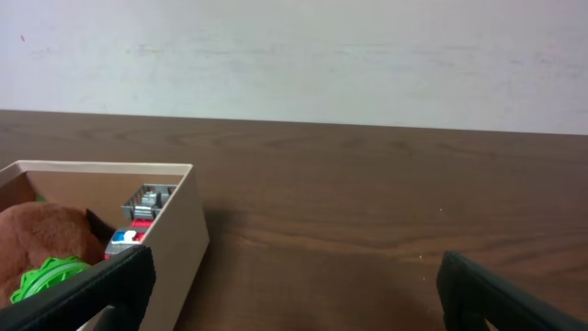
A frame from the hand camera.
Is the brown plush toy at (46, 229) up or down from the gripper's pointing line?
You'd move down.
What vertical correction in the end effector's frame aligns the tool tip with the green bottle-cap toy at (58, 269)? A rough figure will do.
You'd move 9 centimetres down.
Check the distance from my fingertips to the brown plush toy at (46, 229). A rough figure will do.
Distance is 25 centimetres.
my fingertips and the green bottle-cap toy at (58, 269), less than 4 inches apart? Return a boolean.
False
